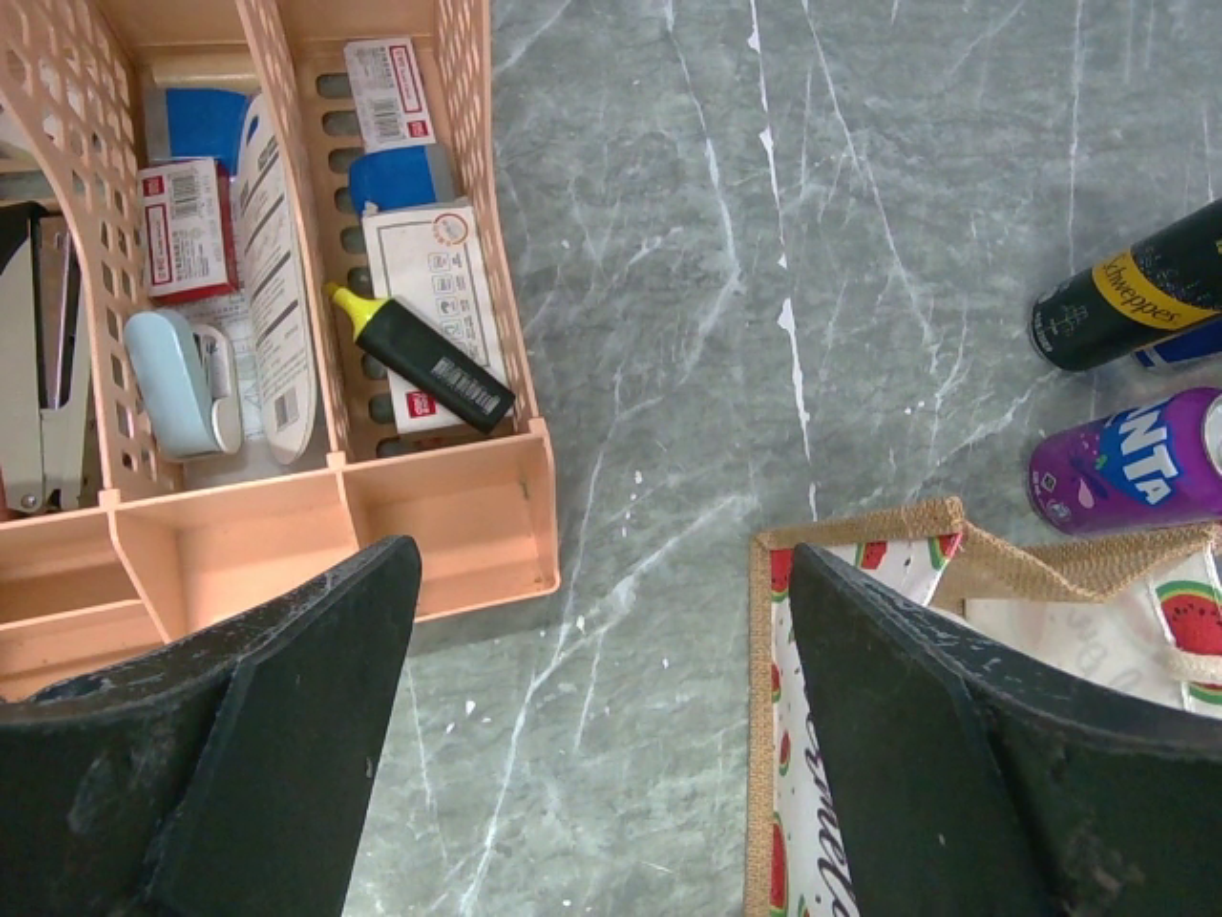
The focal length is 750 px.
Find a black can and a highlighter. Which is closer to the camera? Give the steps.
Black can: at (1156, 291), depth ≈ 38.9 cm
Highlighter: at (388, 329), depth ≈ 33.7 cm
Depths: 33.7 < 38.9
Closer: highlighter
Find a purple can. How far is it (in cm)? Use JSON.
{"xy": [1131, 469], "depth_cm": 37.9}
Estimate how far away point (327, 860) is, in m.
0.10
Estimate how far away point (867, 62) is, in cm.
50.0
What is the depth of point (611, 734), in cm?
37.2
